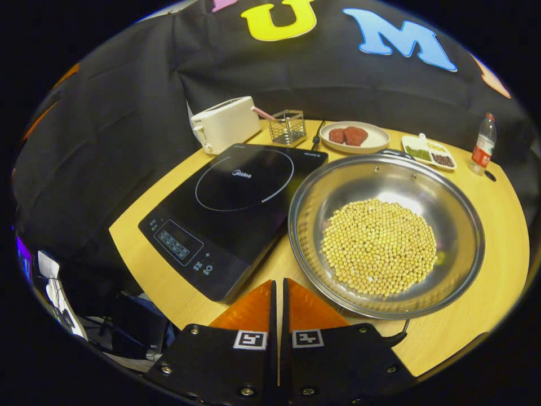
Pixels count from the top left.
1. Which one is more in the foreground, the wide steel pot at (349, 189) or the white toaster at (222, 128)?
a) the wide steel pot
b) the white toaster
a)
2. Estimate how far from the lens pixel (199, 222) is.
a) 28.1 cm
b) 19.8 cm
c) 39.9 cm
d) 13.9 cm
a)
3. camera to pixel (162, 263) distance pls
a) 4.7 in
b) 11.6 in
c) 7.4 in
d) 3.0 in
b)
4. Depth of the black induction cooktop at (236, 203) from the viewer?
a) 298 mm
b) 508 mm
a)
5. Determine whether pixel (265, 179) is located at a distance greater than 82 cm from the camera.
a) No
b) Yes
a)
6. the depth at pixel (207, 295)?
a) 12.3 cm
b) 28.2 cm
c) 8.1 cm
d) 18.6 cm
d)
